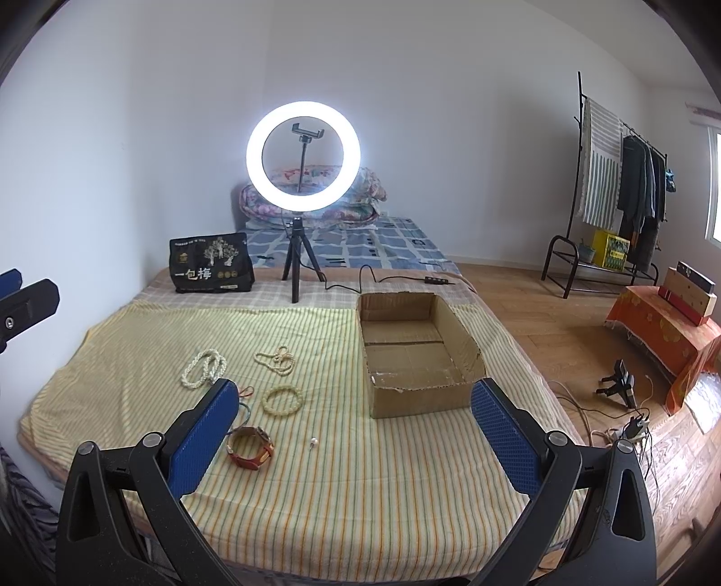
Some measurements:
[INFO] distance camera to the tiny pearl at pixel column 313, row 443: 30.8cm
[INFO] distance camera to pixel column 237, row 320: 55.0cm
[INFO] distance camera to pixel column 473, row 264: 195.0cm
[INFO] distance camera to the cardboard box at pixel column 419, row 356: 46.4cm
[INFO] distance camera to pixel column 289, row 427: 32.9cm
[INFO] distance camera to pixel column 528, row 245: 186.3cm
